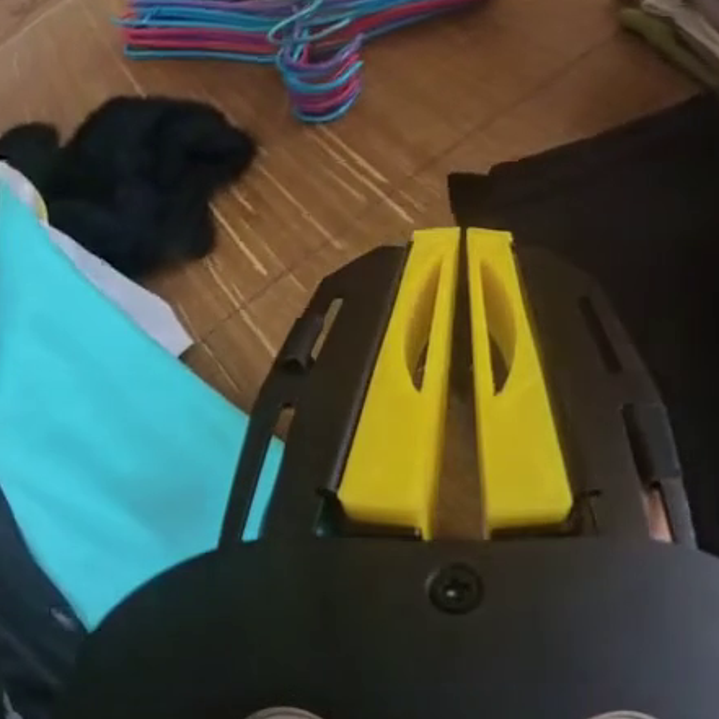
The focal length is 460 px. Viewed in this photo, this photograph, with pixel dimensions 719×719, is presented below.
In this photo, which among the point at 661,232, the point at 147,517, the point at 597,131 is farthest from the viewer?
the point at 597,131

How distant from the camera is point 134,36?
0.453m

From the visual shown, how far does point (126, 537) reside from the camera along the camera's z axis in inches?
8.91

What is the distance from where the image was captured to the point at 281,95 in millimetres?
417

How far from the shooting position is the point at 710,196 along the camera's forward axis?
0.295 metres

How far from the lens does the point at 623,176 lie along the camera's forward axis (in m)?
0.319

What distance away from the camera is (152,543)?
22.9 cm

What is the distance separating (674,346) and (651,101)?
29.1 centimetres

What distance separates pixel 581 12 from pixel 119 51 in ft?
2.053

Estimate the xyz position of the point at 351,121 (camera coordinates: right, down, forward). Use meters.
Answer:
(-0.015, -0.218, 0.393)

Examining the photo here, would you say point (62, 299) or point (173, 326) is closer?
point (62, 299)

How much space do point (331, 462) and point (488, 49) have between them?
50.4 cm

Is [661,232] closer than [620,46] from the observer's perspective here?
Yes

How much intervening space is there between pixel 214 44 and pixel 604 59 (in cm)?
45.7

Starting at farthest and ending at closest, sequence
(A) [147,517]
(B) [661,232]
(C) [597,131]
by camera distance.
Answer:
(C) [597,131] > (B) [661,232] > (A) [147,517]

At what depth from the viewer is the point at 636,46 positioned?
39.2 cm

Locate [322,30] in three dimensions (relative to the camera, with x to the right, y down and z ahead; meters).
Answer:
(-0.052, -0.309, 0.371)

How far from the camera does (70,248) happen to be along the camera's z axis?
0.316 m

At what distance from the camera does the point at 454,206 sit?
348mm

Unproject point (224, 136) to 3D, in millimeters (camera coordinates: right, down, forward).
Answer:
(-120, -176, 350)

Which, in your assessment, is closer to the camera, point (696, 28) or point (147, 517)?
point (147, 517)

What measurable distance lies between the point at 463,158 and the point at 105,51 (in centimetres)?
52.7

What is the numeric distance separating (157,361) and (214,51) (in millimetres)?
376
